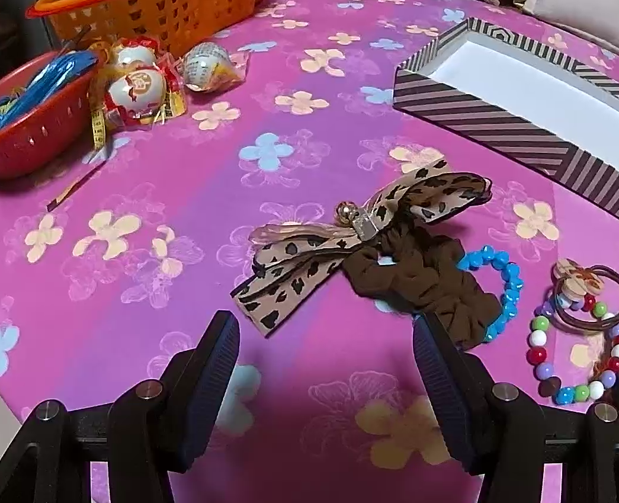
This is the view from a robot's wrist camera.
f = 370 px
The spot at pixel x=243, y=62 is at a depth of 31 centimeters.
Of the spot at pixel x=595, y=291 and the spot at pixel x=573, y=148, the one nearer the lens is the spot at pixel x=595, y=291.
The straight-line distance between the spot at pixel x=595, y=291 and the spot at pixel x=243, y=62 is 34 centimeters.
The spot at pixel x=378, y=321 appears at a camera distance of 18 centimeters.
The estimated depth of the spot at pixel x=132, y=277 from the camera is 19 centimeters.
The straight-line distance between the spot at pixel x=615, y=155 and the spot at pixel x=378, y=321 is 30 centimeters.
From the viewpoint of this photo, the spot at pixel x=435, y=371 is 9 centimeters away.
